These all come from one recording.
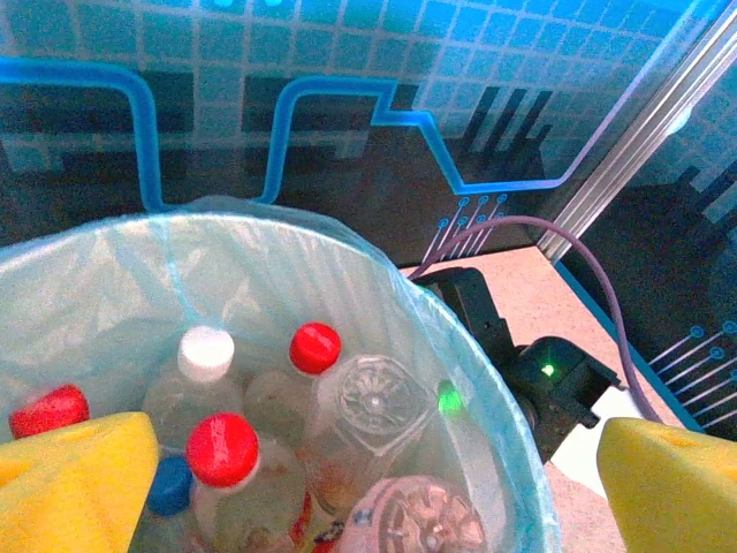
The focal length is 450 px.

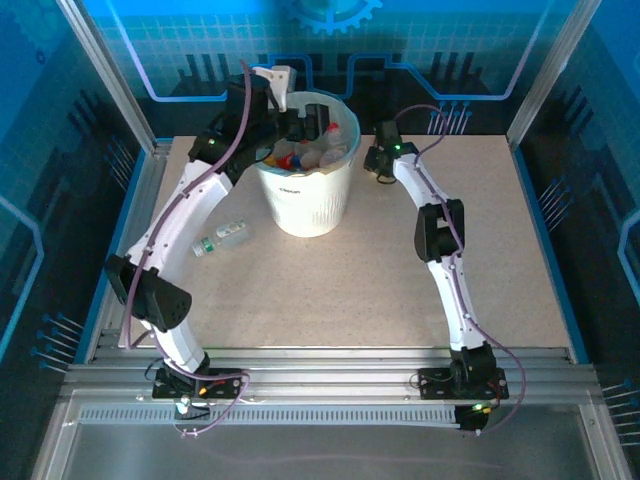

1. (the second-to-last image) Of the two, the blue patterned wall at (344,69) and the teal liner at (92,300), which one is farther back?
blue patterned wall
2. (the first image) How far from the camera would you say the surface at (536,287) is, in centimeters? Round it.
75
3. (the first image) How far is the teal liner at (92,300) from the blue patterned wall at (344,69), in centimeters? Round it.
29
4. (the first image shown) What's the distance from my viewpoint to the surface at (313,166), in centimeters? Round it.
47
